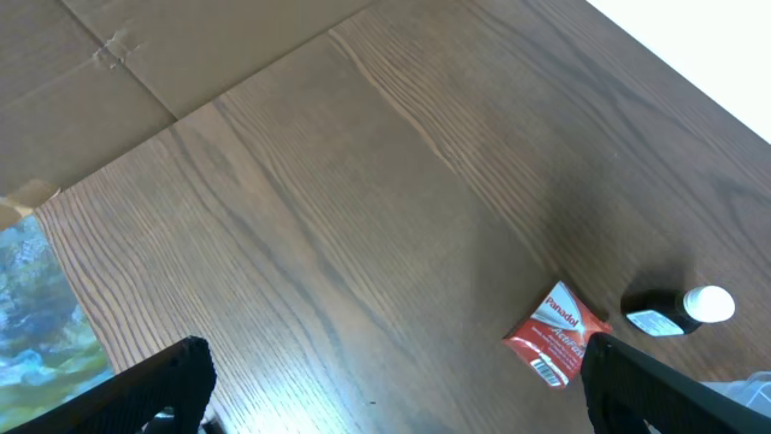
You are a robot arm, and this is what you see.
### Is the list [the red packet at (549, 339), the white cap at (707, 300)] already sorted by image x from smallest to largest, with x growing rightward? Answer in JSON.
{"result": "yes"}

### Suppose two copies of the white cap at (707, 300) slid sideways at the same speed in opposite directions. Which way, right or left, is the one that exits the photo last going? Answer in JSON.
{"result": "left"}

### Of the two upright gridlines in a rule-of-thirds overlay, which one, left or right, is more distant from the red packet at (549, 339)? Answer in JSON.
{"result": "left"}

